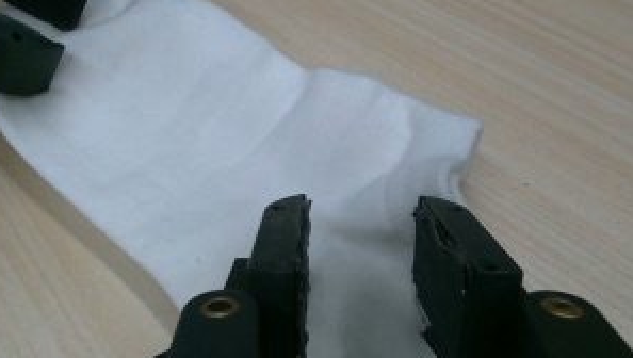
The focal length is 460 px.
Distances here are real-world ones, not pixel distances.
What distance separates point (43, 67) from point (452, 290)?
0.139m

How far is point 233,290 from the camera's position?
0.070 metres

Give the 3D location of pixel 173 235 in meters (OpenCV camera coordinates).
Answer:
(-0.037, 0.015, 0.119)

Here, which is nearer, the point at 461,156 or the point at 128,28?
the point at 461,156

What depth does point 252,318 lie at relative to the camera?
64 mm

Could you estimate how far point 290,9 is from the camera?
180mm

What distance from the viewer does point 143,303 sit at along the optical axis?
12.4 centimetres

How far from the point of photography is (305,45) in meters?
0.169

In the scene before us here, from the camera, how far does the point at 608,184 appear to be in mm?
132

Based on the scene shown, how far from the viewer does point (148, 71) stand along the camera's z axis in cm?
16.1

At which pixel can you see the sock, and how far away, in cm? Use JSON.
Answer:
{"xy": [190, 131], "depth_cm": 15.1}

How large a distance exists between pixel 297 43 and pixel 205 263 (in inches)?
3.65

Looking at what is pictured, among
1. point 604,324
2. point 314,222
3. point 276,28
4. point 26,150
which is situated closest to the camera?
point 604,324

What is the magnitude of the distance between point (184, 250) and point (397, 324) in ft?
0.182

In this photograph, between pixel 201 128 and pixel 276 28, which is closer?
pixel 201 128

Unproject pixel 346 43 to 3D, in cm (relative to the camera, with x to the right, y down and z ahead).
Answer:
(1.1, -4.8, 16.9)

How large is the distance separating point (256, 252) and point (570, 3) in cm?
16.0

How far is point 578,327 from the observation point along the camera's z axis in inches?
2.40
